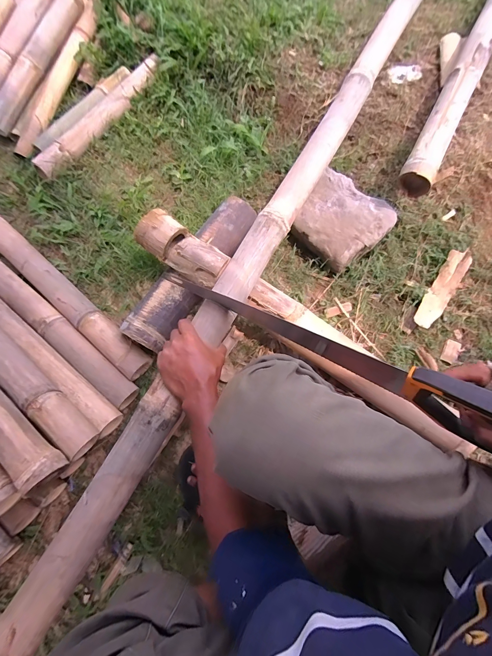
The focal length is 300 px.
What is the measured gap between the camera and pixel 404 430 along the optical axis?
0.937ft

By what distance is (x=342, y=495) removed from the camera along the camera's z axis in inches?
9.26

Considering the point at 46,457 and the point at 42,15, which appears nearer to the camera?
the point at 46,457

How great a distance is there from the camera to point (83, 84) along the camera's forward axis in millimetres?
984

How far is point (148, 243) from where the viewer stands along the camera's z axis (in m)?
0.627

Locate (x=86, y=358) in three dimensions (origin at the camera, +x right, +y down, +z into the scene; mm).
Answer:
(-354, 67, 658)

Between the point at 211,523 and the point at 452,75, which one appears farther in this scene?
the point at 452,75

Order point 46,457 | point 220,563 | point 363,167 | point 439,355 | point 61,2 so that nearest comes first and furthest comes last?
1. point 220,563
2. point 46,457
3. point 439,355
4. point 363,167
5. point 61,2

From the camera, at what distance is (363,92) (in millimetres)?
704

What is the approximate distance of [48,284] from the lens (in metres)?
0.713

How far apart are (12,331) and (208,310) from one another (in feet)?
1.472

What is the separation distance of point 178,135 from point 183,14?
1.350ft

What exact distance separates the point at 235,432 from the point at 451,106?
86.3 centimetres

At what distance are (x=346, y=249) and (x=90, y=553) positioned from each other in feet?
2.453

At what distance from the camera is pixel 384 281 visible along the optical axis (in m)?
0.735

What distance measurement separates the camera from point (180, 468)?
66.2 centimetres

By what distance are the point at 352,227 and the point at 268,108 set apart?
479 mm

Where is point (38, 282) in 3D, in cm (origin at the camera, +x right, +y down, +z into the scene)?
(-50.3, -11.1, 72.1)

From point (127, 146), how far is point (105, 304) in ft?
1.701

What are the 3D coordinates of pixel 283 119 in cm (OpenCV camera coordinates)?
(11.1, -61.6, 87.8)

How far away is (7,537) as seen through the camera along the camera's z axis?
537 mm

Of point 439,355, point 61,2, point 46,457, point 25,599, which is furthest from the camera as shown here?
point 61,2
